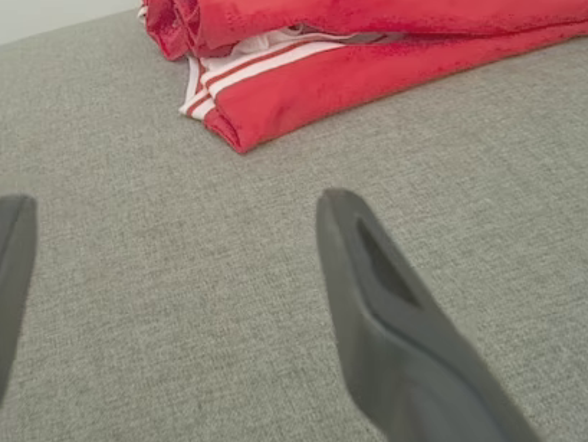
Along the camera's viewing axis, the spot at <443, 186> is 26.7 cm out.
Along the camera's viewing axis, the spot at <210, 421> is 20.1 cm out.
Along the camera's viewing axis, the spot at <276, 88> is 29.7 cm out.
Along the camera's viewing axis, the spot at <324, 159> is 28.6 cm out.
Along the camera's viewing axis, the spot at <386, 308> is 9.0 cm out.
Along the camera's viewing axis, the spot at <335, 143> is 29.3 cm out.
